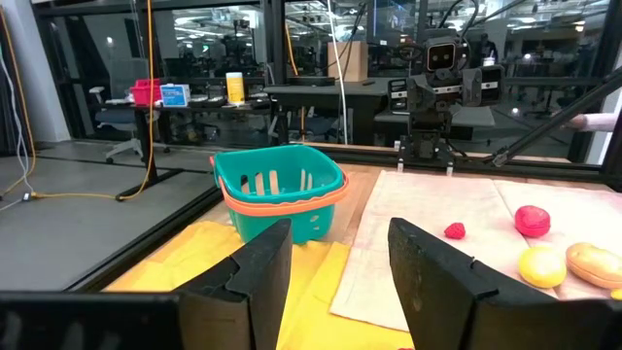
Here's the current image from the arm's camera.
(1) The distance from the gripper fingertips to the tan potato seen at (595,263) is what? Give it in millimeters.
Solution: approx. 382 mm
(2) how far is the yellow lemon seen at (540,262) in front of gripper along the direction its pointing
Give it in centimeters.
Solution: approx. 18.8 cm
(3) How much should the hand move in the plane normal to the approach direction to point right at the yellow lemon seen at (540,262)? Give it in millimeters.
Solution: right: 233 mm, then down: 144 mm
